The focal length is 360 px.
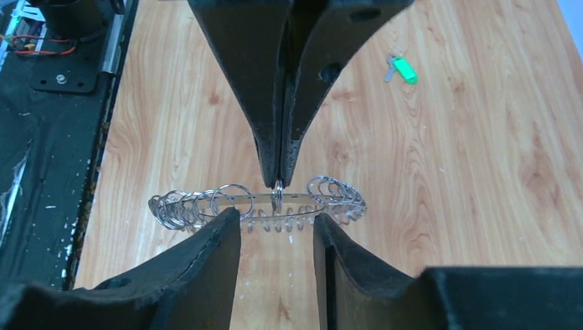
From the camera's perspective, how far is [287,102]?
13.0 centimetres

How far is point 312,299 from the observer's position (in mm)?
369

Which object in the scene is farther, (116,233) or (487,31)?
(487,31)

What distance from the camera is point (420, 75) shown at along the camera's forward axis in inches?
20.74

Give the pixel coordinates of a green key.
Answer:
(402, 69)

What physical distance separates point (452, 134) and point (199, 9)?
47.8cm

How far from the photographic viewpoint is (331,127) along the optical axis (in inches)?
18.23

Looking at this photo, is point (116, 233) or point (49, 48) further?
point (49, 48)

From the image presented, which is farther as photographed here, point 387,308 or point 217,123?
point 217,123

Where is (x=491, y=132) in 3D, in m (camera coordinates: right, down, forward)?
(0.280, -0.045, 0.504)

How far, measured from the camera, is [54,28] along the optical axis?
42.4 centimetres

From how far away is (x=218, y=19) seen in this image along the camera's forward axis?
0.081 m

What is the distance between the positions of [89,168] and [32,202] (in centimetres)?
6.2

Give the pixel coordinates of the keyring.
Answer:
(190, 204)

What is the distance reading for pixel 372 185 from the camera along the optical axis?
0.438 metres

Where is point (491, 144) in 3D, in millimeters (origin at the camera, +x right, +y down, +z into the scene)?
(276, -28, 495)

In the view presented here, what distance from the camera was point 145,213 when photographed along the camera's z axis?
379mm

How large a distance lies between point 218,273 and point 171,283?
31 mm

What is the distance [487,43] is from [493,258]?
35.2 centimetres
